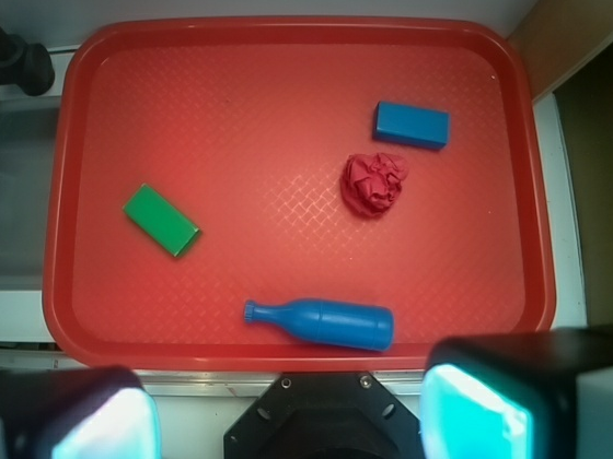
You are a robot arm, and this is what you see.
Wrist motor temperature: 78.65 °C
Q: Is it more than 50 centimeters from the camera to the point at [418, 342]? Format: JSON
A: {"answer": false}
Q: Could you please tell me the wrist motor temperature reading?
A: The wrist motor temperature is 78.65 °C.
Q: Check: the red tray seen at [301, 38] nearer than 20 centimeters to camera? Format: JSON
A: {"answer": false}
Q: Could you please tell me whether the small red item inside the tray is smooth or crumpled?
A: The small red item is crumpled.
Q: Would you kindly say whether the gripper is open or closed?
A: The gripper is open.
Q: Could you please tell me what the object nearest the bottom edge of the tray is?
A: It is a blue bottle.
